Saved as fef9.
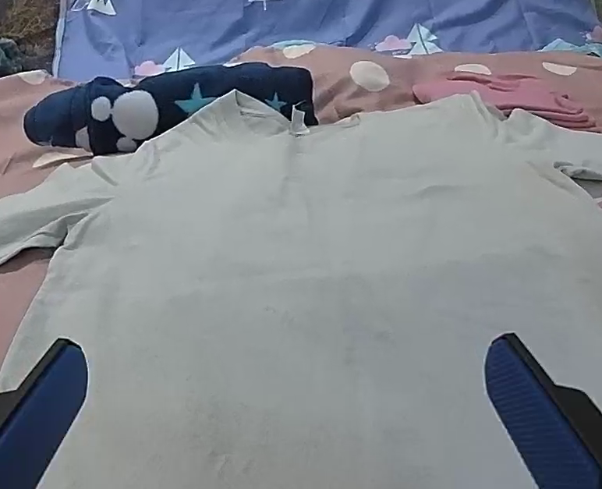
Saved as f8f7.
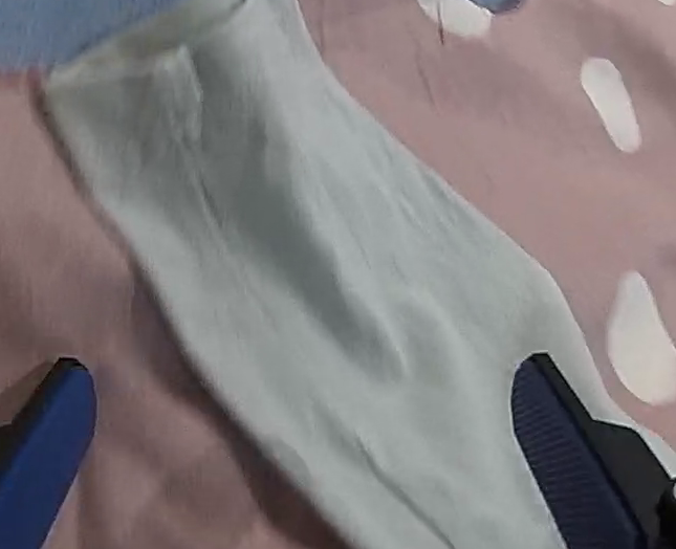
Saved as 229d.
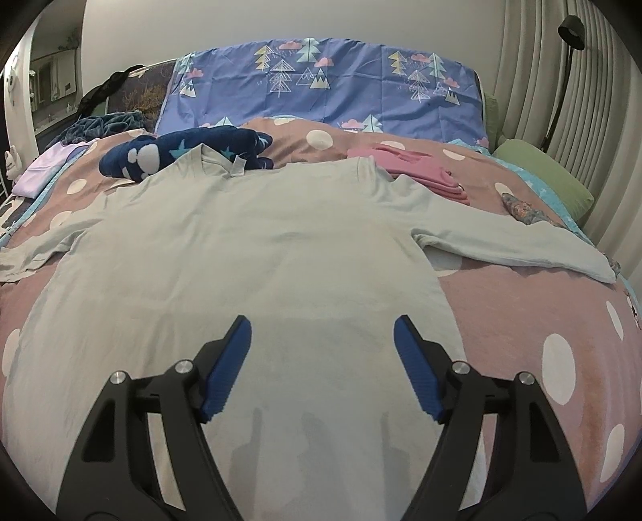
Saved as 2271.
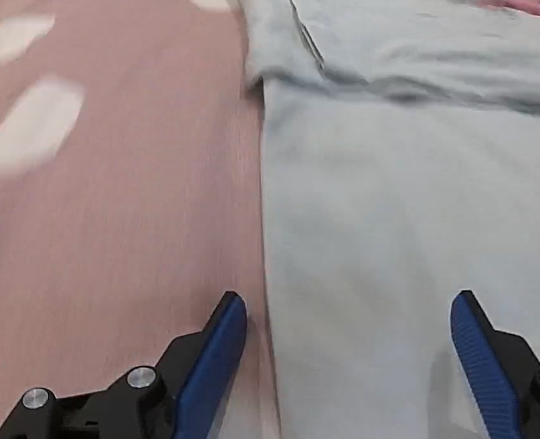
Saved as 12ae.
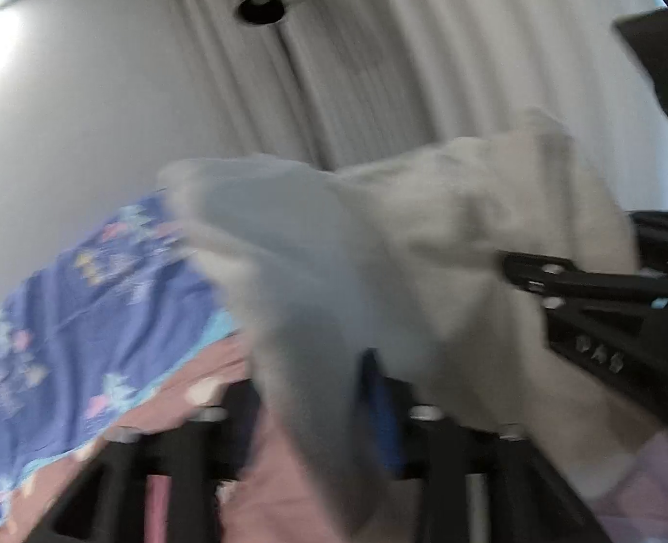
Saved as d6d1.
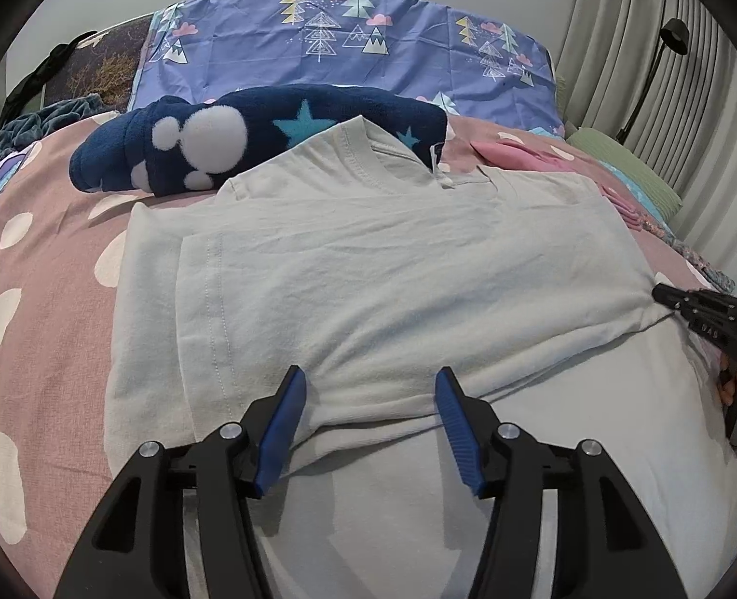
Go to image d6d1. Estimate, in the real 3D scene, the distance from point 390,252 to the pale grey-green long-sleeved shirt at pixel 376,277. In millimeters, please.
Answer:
My estimate is 20 millimeters.
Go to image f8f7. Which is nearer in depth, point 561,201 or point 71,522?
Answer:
Should be point 71,522.
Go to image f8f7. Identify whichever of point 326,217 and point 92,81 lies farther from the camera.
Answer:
Point 326,217 is deeper.
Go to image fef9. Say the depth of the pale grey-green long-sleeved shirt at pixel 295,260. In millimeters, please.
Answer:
341 millimeters.
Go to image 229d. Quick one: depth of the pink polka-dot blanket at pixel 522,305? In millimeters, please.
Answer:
The camera is 173 millimeters from the pink polka-dot blanket at pixel 522,305.
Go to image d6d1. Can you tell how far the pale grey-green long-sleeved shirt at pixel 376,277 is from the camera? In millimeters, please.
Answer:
That's 140 millimeters.
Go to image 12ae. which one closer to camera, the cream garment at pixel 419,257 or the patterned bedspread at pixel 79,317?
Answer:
The closer one is the cream garment.
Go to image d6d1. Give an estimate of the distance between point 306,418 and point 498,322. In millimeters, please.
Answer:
Close to 100 millimeters.
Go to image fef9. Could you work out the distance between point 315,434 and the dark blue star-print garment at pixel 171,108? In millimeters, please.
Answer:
About 443 millimeters apart.
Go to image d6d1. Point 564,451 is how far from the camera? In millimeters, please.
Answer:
Looks like 63 millimeters.
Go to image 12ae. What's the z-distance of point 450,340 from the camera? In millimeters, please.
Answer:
Looks like 123 millimeters.
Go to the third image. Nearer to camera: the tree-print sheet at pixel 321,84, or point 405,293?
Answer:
Point 405,293 is closer.
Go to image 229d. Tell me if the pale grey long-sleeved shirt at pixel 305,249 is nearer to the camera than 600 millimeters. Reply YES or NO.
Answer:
YES.
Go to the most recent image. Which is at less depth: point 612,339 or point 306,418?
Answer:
Point 306,418 is closer to the camera.
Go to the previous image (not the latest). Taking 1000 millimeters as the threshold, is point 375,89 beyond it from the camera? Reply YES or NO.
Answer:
NO.
